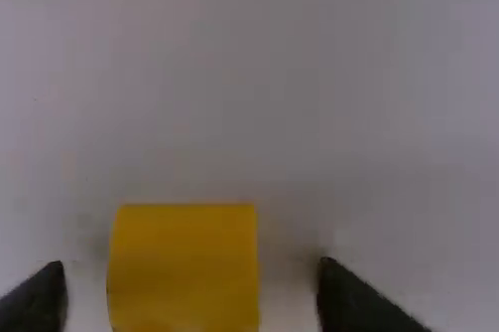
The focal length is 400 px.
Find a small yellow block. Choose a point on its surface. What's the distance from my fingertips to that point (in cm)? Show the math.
Where the fingertips would meet: pixel (193, 282), depth ≈ 9.5 cm
Small yellow block: pixel (181, 265), depth ≈ 7.8 cm
Forward = object depth − fingertip depth = 7.8 − 9.5 = -1.7 cm
Right of the fingertips ≈ -0.2 cm
Down from the fingertips ≈ -0.9 cm
Distance = √(forward² + right² + down²) = √((-1.7)² + (-0.2)² + (-0.9)²) = 1.9 cm
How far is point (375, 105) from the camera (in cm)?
7.5
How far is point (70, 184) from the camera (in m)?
0.093
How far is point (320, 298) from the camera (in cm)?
9.2
